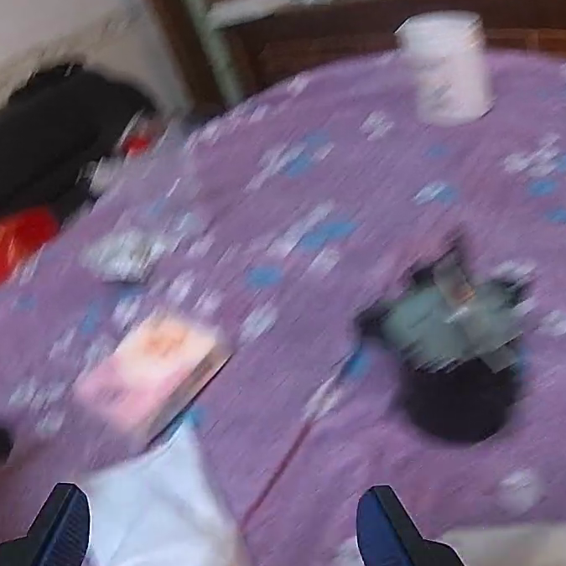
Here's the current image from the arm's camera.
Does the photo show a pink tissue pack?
Yep
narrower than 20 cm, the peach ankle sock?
I can't see the peach ankle sock here.
